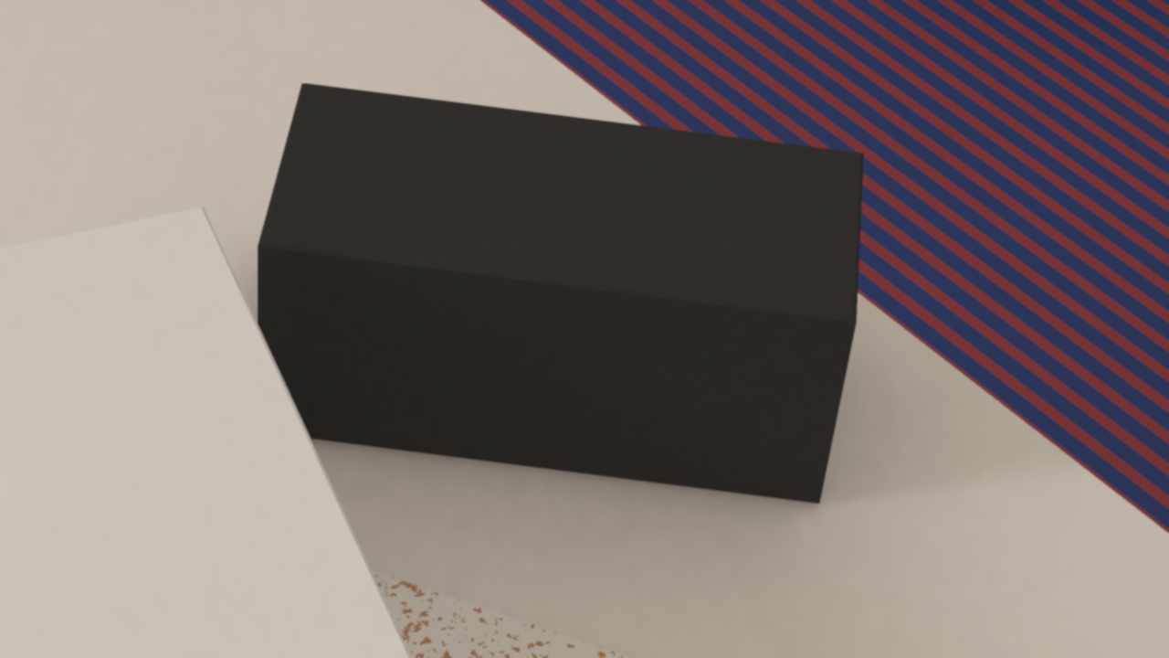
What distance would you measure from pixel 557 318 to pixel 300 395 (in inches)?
2.66

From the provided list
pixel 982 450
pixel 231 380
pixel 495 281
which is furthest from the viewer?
pixel 982 450

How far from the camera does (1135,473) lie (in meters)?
1.607

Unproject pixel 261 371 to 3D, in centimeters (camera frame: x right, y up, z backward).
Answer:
(-6.6, -0.9, -58.6)

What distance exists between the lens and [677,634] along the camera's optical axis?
0.646 meters

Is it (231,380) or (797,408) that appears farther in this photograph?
(797,408)

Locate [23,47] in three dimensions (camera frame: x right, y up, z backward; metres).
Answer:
(-0.152, 0.076, -0.776)

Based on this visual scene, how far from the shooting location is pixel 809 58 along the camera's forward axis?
6.082 ft

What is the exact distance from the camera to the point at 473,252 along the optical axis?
25.24 inches

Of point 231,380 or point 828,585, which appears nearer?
point 231,380

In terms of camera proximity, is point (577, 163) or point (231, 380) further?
point (577, 163)

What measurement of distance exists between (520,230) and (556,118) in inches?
1.62

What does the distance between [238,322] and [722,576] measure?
0.135m

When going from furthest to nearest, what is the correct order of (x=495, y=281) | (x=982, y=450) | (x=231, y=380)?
(x=982, y=450) → (x=495, y=281) → (x=231, y=380)

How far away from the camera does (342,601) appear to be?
0.544 meters

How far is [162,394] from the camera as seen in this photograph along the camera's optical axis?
1.900 ft

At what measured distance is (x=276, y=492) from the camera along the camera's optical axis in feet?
1.846

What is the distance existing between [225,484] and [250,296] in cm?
15.6

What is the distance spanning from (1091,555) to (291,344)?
0.194 meters

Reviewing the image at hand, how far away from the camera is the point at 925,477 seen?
2.255 ft

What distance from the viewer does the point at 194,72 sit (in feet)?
2.540

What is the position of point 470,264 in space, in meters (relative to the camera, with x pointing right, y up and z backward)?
(-0.025, 0.014, -0.638)
